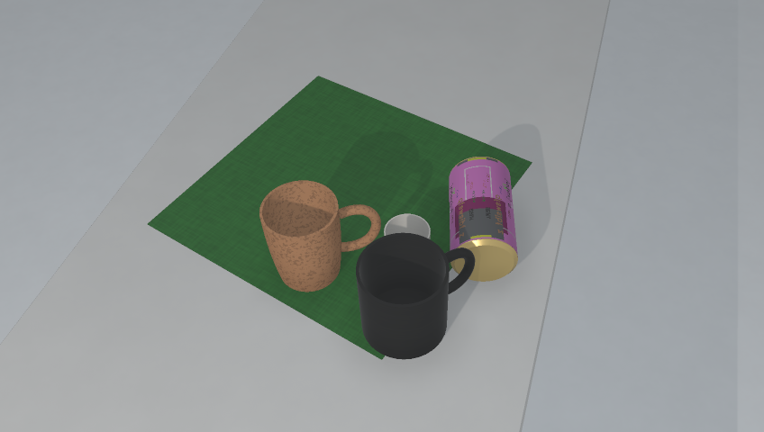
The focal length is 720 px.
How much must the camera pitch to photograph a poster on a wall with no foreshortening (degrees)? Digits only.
48
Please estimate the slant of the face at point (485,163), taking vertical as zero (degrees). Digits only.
84
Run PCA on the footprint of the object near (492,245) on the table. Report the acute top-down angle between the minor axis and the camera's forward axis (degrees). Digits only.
87
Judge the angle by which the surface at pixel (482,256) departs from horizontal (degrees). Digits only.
90
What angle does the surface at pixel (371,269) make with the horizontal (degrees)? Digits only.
90
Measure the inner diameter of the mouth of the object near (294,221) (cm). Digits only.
7.0
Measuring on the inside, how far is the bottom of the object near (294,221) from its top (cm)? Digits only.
8.6
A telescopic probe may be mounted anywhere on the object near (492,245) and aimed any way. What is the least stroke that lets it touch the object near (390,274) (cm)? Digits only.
0.4
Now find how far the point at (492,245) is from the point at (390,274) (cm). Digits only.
10.4
